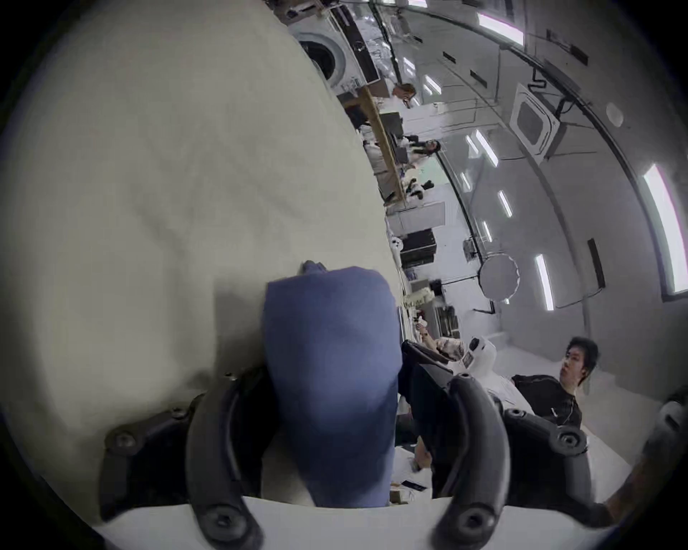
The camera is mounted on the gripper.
Operator: Tell me how far into the scene the point at (441, 216) sits, measured from the camera. Report lengths in m.
Robot: ~4.68 m.
Operator: How far away does the point at (405, 151) sit from the point where this was shot in m?
Robot: ~1.97 m.
Operator: From the camera's point of view, is the point at (405, 141) more than 6.6 m away?
Robot: No.
